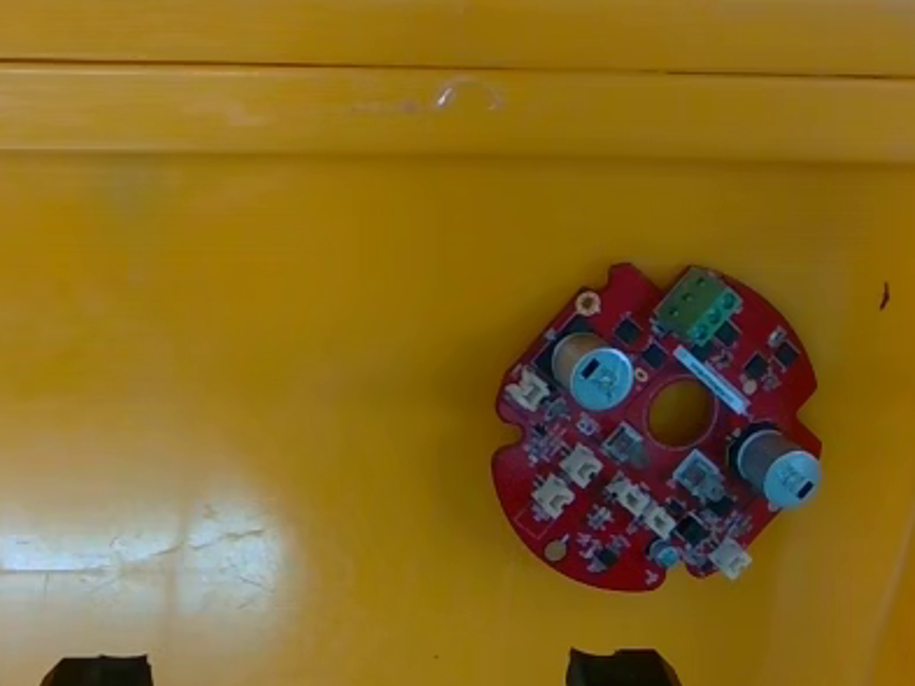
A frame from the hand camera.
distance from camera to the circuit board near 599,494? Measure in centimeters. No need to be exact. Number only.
24
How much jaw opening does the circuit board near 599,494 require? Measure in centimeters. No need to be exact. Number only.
9
